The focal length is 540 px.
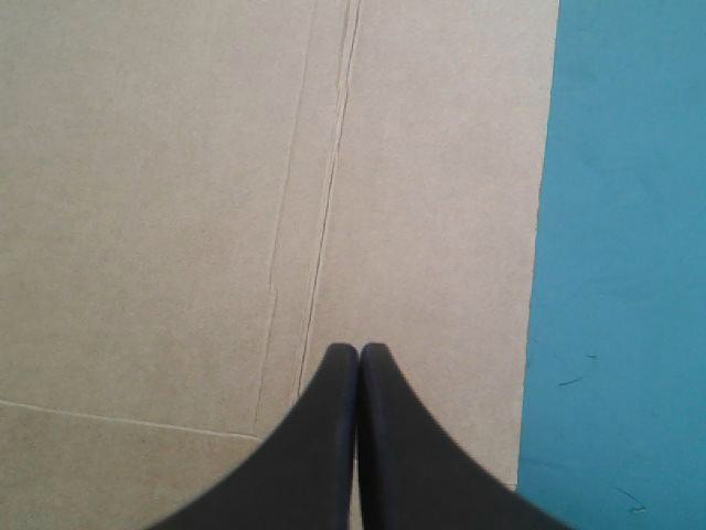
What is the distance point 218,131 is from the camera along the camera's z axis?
26.6 centimetres

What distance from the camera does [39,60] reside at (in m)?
0.276

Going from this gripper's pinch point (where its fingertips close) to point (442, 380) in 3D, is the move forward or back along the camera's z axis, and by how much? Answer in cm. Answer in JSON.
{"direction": "forward", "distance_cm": 12.0}

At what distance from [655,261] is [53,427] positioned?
0.279 metres

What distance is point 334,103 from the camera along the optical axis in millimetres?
268

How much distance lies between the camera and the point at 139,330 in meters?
0.249

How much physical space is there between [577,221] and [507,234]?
0.108 ft

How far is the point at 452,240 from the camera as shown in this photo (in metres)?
0.254

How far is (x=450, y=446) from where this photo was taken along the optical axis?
80 millimetres

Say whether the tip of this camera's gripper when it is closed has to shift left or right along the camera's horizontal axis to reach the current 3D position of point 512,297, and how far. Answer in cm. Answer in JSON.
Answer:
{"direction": "right", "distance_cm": 7.2}

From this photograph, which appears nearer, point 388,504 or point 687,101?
point 388,504

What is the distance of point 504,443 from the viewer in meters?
0.238

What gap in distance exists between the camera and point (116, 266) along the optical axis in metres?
0.255

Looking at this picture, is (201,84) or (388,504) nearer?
(388,504)

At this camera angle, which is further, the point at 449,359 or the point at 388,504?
the point at 449,359

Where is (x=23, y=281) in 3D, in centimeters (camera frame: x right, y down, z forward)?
(-15.2, 1.9, 25.4)

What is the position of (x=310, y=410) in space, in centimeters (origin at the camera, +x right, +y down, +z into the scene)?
(-0.7, 2.8, 8.9)

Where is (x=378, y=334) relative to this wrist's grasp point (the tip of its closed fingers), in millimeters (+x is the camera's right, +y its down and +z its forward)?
(11, 11, 124)

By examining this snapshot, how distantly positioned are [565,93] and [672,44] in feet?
0.192

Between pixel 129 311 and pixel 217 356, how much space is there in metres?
0.046

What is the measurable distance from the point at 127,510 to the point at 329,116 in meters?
0.198

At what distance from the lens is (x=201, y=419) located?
241mm

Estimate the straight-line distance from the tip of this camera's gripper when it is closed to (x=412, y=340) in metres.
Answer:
0.127

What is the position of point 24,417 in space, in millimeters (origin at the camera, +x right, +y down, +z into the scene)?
(-144, 79, 242)

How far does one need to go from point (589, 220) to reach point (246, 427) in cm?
18.2
